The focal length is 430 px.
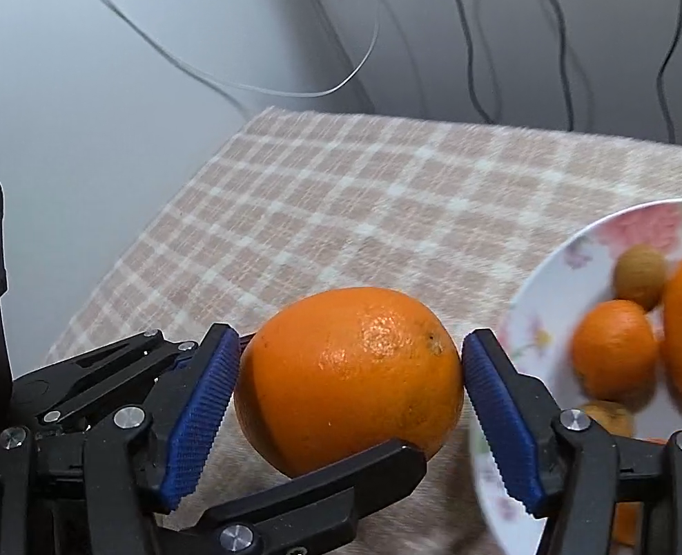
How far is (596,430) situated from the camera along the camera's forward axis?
0.233 ft

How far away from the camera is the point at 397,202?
27.8cm

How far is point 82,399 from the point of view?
0.124m

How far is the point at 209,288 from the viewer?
310mm

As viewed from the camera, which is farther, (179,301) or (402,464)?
(179,301)

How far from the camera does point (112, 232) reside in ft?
1.323

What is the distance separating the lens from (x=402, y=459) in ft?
0.305

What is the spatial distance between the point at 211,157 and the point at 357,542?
0.409 meters

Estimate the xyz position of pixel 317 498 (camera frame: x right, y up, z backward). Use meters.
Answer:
(-0.005, -0.049, -0.085)

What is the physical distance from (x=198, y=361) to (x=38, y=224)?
1.188 ft

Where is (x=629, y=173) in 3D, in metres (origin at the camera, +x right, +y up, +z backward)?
(0.173, 0.057, -0.206)

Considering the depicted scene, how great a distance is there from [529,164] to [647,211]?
0.105 meters

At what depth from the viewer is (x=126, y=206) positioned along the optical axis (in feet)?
1.337

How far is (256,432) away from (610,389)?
0.123 meters

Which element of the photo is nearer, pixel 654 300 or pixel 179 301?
pixel 654 300

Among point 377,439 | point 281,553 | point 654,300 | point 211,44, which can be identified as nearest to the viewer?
point 281,553

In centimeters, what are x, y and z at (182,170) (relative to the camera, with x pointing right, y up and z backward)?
(-17.8, 11.6, -44.3)

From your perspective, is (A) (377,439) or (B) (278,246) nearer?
(A) (377,439)

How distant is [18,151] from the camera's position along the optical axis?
305mm

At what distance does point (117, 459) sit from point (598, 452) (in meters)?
0.088

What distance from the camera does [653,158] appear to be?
203mm

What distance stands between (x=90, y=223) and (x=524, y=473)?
0.437 m

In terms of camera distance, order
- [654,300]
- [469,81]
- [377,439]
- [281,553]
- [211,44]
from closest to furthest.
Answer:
1. [281,553]
2. [377,439]
3. [654,300]
4. [211,44]
5. [469,81]
